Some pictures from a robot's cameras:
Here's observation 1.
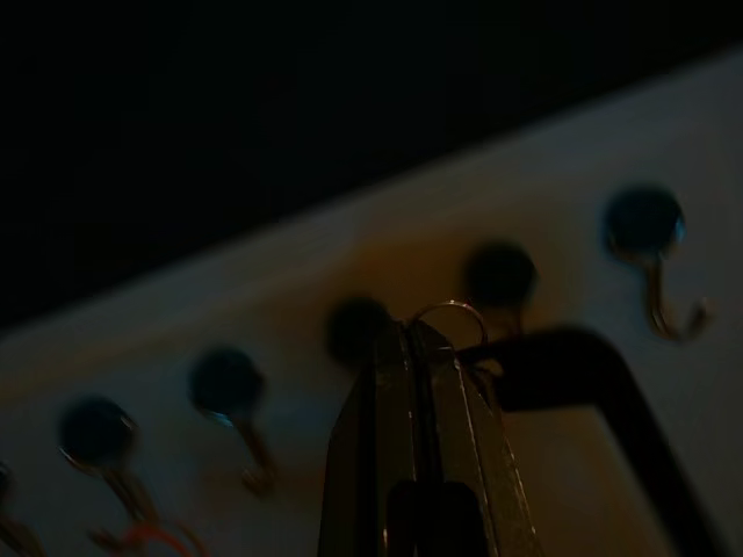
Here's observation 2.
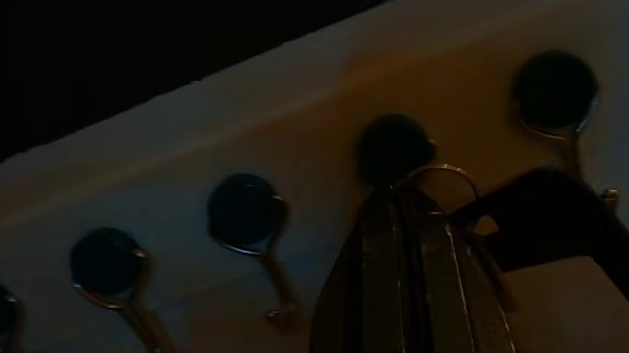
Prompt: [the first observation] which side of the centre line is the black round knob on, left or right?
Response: Right.

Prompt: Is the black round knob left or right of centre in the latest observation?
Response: Left.

